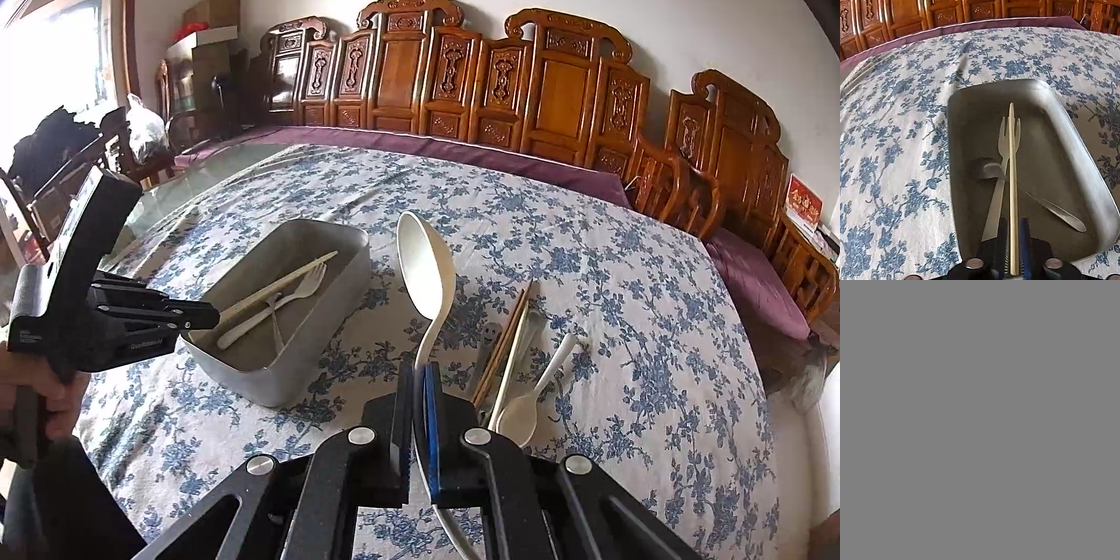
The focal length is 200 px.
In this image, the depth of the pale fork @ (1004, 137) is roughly 9.1 inches.
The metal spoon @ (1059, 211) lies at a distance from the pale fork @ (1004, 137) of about 4.0 inches.
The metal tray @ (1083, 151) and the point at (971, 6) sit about 46.7 inches from each other.
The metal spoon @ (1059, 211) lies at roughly 6.8 inches from the camera.
